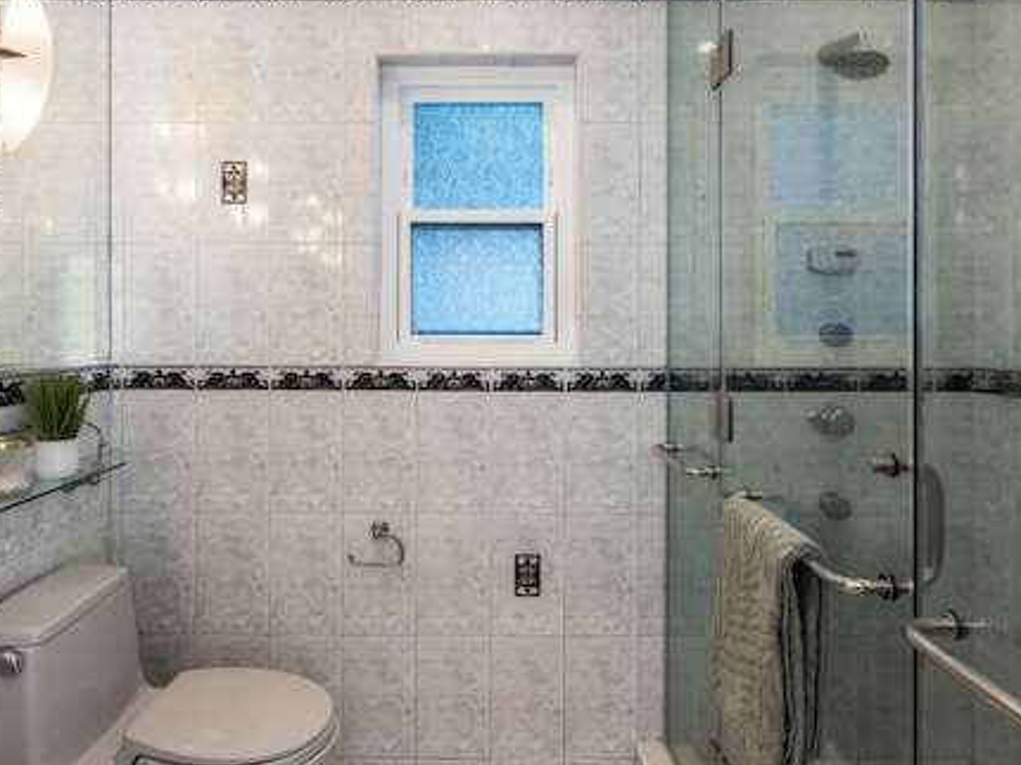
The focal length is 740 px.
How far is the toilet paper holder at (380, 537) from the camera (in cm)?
201.2
